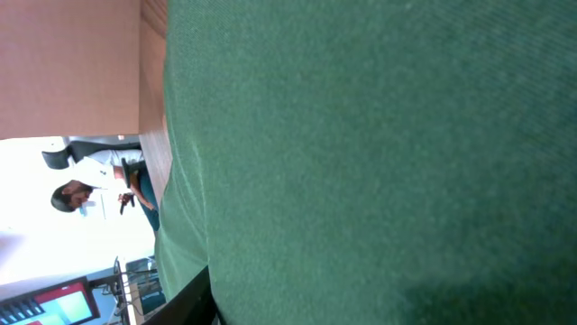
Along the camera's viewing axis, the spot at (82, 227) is 2.243 meters out.
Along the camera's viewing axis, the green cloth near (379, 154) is 0.055 meters out.
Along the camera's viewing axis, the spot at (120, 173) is 1.880 meters out.
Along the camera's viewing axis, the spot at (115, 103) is 0.381 meters out.
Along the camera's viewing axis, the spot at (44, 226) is 2.100 meters out.
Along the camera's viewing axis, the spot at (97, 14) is 0.294 meters out.
